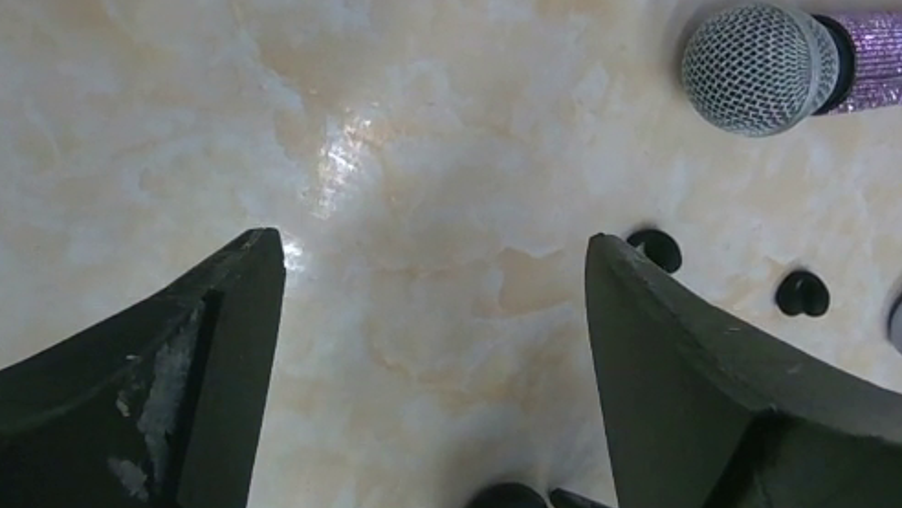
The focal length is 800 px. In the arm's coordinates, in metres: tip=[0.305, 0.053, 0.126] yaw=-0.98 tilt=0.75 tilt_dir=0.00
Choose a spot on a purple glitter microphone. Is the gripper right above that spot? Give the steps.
Purple glitter microphone: at (778, 66)
Going straight down, the gripper lands at: (261, 128)
Error right in the image ~ 0.170 m
Error up in the image ~ 0.014 m
Image right, in the arm's axes = (cos(yaw), sin(yaw)) = (cos(-0.98), sin(-0.98)) = (0.557, -0.830)
Image up, in the arm's axes = (-sin(yaw), cos(yaw)) = (0.830, 0.557)
Move = error right * image right + error up * image up = 0.170 * (0.557, -0.830) + 0.014 * (0.830, 0.557) = (0.106, -0.133) m
Target = tip + move = (0.305, 0.053) + (0.106, -0.133) = (0.411, -0.080) m
Length of the move = sqrt(0.106**2 + (-0.133)**2) = 0.170 m
Lined up (within 0.02 m)? 0.170 >= 0.02, so no
